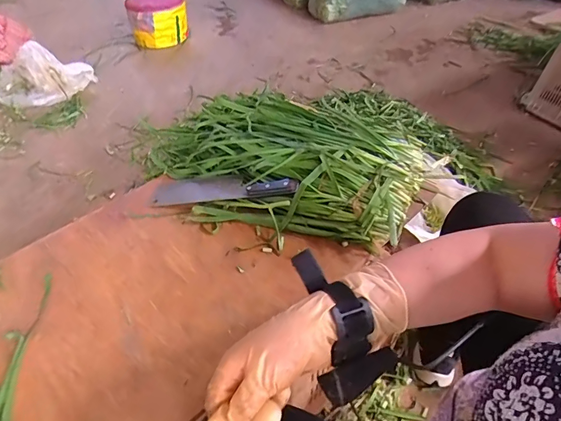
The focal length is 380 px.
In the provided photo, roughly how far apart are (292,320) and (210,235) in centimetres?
34.4

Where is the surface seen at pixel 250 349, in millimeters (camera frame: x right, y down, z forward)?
(-24, 113, 308)

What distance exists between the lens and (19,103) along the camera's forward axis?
175.2 cm

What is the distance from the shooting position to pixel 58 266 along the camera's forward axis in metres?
0.587

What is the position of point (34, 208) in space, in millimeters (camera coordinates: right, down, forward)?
(-842, -6, 1287)

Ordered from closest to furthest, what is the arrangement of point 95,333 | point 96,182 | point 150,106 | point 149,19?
point 95,333 → point 96,182 → point 150,106 → point 149,19

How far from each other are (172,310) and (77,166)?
114.8cm

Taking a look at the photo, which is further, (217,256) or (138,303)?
(217,256)

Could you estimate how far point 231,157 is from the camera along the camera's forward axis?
701 millimetres

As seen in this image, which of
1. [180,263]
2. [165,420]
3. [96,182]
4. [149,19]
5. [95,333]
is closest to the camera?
[165,420]

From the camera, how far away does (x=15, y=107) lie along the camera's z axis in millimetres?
1744

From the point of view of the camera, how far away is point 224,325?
0.516 meters

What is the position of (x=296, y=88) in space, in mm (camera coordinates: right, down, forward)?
(98, -727, 2244)

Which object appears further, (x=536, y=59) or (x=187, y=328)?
(x=536, y=59)

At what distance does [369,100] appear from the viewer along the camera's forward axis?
1748 mm

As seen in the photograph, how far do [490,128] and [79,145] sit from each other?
5.893ft

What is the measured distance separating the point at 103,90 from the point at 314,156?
1685mm

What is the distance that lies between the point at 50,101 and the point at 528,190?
2070 mm

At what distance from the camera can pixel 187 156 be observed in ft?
2.524

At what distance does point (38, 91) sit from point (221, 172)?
5.170 feet

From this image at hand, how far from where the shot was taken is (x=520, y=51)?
2.358 m

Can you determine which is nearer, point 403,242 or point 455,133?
point 403,242

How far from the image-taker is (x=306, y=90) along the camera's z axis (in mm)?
2220
